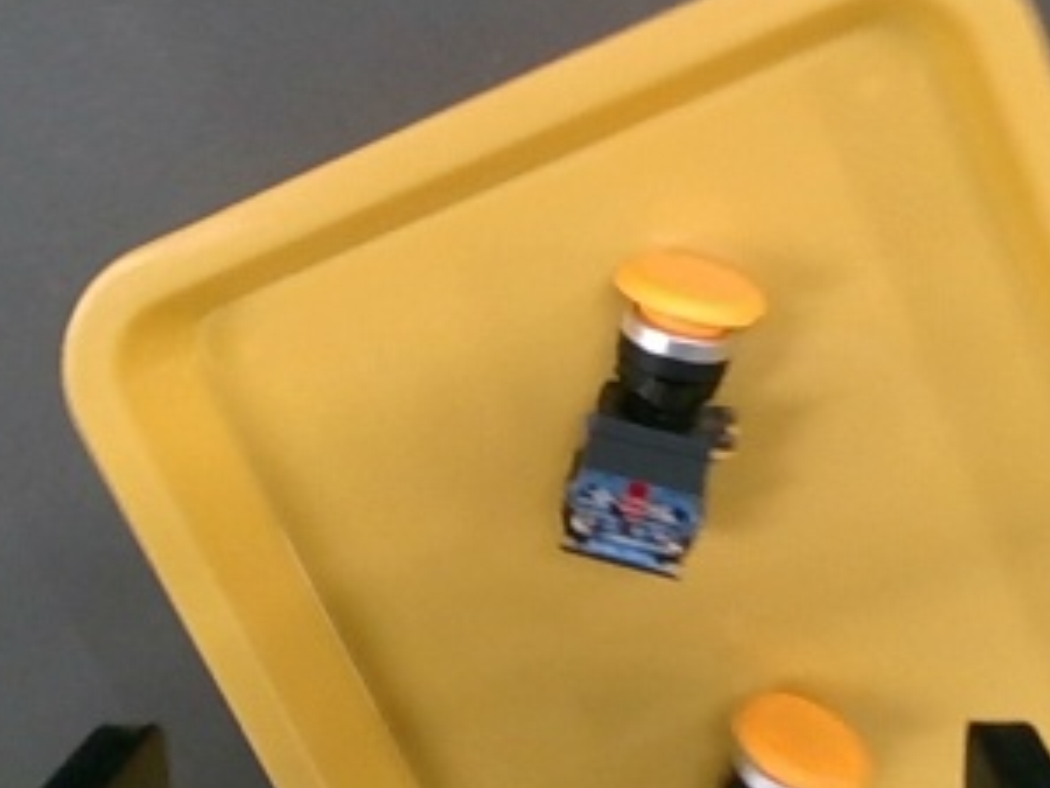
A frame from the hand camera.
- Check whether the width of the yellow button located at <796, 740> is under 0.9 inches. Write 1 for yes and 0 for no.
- 0
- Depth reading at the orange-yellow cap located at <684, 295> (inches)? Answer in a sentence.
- The orange-yellow cap located at <684, 295> sits 13.1 inches from the camera.
